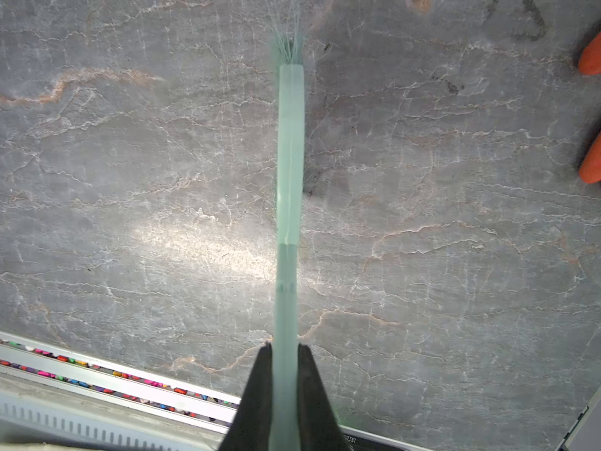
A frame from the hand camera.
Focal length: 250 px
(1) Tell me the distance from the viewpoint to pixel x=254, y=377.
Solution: 7.7 centimetres
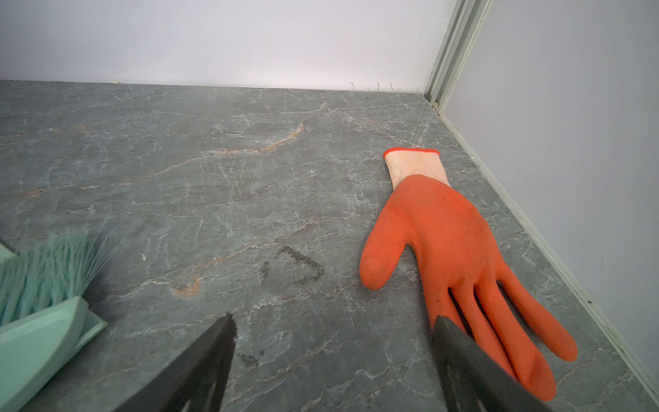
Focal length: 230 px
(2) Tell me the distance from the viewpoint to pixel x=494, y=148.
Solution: 35.1 centimetres
